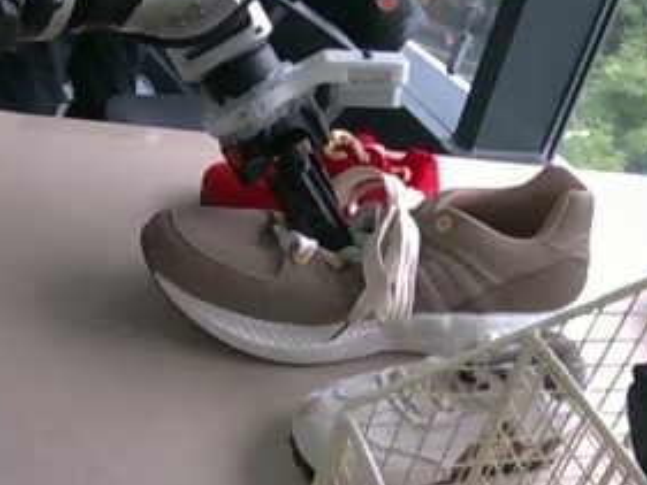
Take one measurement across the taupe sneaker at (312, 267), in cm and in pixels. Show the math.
True span ~ 24.1 cm
Endpoints: (155, 279), (587, 247)
Span in pixels = sqrt((587 - 155)**2 + (279 - 247)**2) = 433 px
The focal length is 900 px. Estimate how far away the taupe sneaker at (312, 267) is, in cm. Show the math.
Depth = focal length * true span / span in pixels = 900 * 24.1 / 433 = 50.1 cm
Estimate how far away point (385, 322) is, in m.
0.489
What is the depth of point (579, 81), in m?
1.193
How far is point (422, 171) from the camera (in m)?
0.587
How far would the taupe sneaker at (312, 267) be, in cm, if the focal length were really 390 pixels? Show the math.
Depth = focal length * true span / span in pixels = 390 * 24.1 / 433 = 21.7 cm
